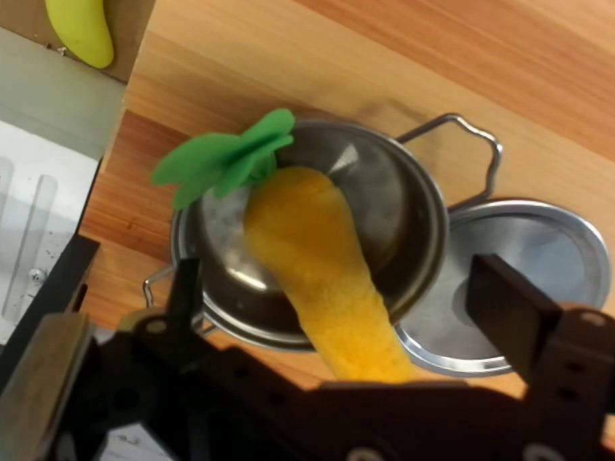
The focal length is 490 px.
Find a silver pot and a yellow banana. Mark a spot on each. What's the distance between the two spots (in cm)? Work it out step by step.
Silver pot: pixel (392, 193), depth ≈ 20.3 cm
Yellow banana: pixel (82, 39), depth ≈ 26.8 cm
Difference across the image ≈ 17.4 cm
Depth difference = 26.8 - 20.3 = 6.5 cm
Total distance = sqrt(difference across the image^2 + depth difference^2) = sqrt(17.4^2 + 6.5^2) = 18.6 cm
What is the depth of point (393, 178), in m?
0.199
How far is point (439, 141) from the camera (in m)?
0.204
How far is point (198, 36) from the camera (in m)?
0.183
